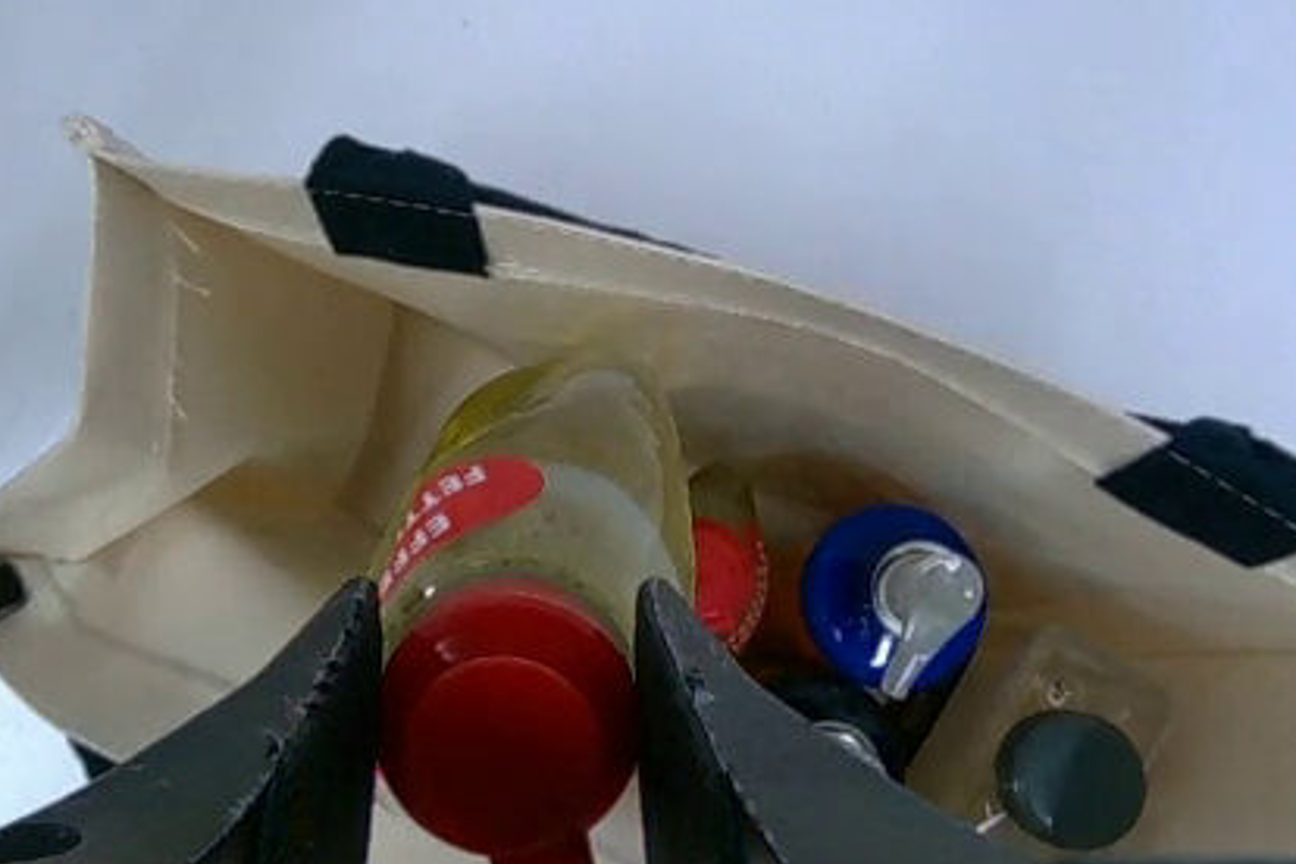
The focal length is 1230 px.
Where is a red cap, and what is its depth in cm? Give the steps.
Position in the image: (508, 715)
Opposite edges: (404, 635), (613, 805)
Apparent size = √((613 − 404)² + (805 − 635)²) = 269 px
Physical size ≈ 2.8 cm
Depth = focal length × physical size ÷ apparent size = 1230 × 2.8 ÷ 269 = 12.8 cm
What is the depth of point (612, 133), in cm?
53.3
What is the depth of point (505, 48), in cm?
54.0
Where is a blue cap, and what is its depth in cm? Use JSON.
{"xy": [890, 580], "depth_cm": 34.1}
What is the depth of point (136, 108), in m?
0.54
